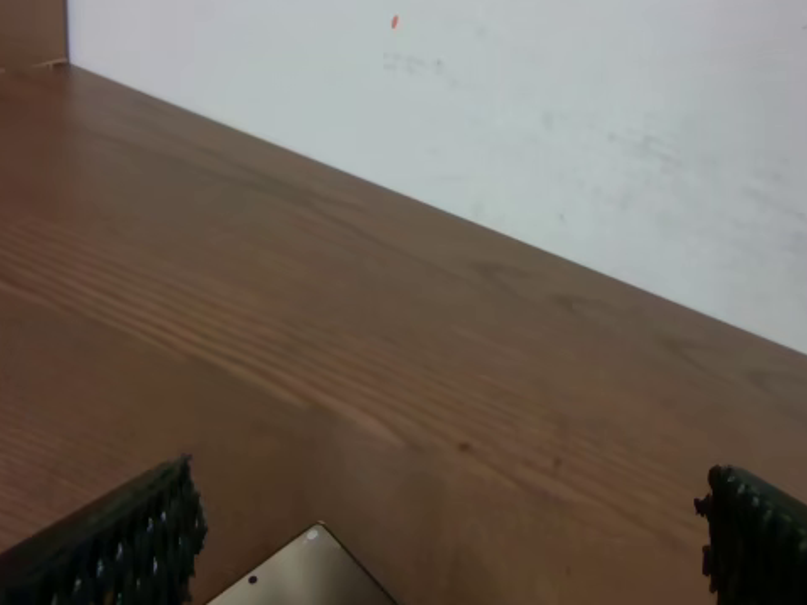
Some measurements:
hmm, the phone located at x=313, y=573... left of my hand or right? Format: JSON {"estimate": "left"}
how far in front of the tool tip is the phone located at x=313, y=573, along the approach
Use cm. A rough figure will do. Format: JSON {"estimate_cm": 9}
